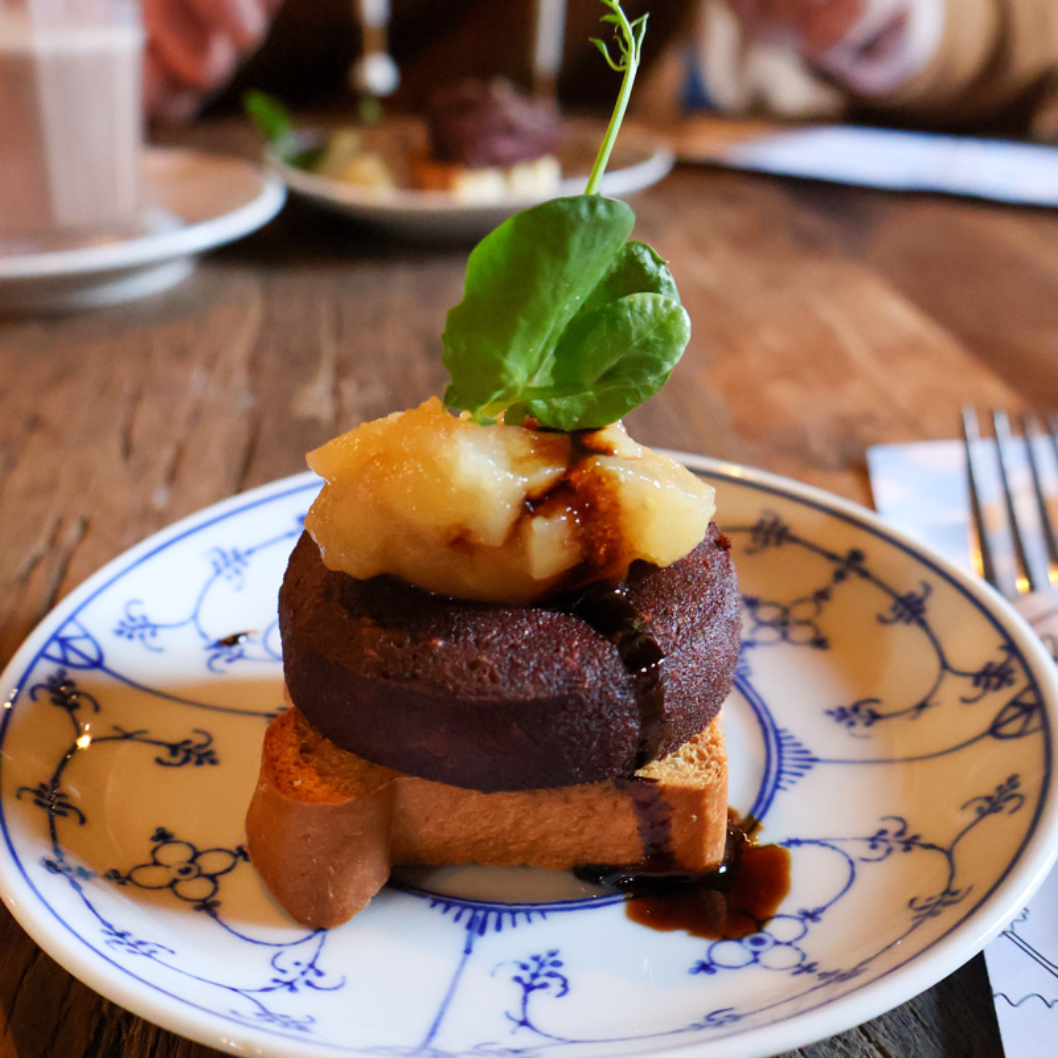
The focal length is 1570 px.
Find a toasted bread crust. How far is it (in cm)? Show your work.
Location: (437, 824)
Edges: (246, 828), (726, 808)
Size in the image = √((726 − 246)² + (828 − 808)²) = 480 px
Real size ≈ 8.2 cm
Distance = focal length × real size / size in the image = 1570 × 8.2 / 480 = 26.8 cm
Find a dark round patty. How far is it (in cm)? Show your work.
Location: (509, 672)
Edges: (287, 672), (732, 672)
Size in the image = 732 − 287 = 445 px
Real size ≈ 7.3 cm
Distance = focal length × real size / size in the image = 1570 × 7.3 / 445 = 25.8 cm
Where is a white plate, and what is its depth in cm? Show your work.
Location: (475, 218)
Edges: (292, 191), (669, 167)
Size in the image = √((669 − 292)² + (191 − 167)²) = 378 px
Real size ≈ 14.0 cm
Distance = focal length × real size / size in the image = 1570 × 14.0 / 378 = 58.1 cm
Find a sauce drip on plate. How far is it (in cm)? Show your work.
Location: (706, 894)
Edges: (577, 876), (788, 878)
Size in the image = √((788 − 577)² + (878 − 876)²) = 211 px
Real size ≈ 3.6 cm
Distance = focal length × real size / size in the image = 1570 × 3.6 / 211 = 26.8 cm
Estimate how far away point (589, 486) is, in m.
0.257
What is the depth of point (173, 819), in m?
0.273
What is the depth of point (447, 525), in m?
0.250
